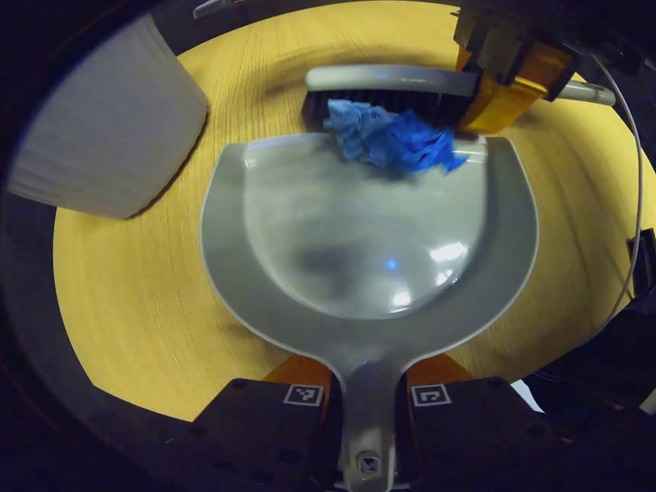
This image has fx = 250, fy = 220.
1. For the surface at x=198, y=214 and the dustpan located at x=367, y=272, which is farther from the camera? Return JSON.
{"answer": "surface at x=198, y=214"}
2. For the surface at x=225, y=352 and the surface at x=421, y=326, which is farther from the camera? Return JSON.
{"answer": "surface at x=225, y=352"}
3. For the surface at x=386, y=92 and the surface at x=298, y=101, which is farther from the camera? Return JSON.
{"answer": "surface at x=298, y=101"}
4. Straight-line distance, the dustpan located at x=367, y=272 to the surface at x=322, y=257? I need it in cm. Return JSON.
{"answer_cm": 3.0}
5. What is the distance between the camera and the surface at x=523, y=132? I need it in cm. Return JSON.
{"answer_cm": 14.8}
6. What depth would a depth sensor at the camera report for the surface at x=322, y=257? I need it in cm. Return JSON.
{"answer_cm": 15.5}
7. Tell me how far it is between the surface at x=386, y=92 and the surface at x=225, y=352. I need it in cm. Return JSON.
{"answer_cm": 24.0}
